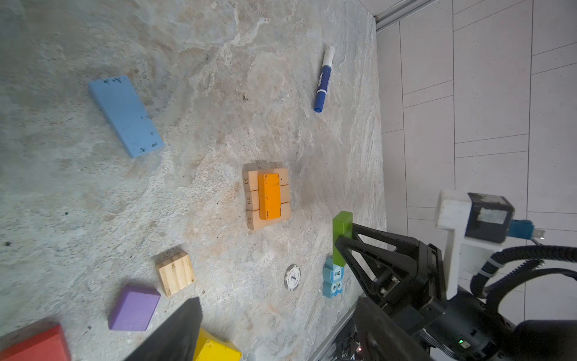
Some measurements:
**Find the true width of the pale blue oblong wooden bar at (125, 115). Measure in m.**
About 0.031 m

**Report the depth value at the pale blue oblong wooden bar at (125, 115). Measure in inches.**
About 6.9 in

